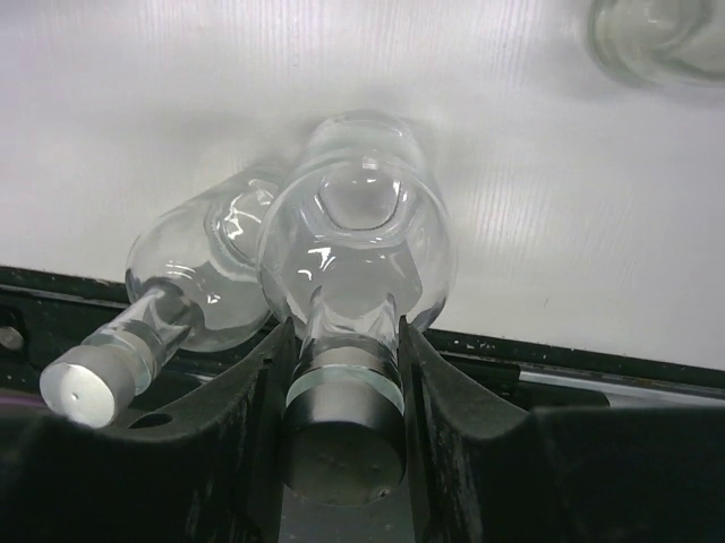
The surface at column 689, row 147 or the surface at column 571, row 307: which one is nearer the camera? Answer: surface at column 689, row 147
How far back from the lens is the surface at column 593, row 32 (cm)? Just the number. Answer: 30.7
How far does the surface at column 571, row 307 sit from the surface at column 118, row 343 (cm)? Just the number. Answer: 35.4
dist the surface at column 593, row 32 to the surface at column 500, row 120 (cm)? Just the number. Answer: 8.2
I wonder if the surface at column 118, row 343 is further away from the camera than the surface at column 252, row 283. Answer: No
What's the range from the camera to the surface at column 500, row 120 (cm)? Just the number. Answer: 33.8
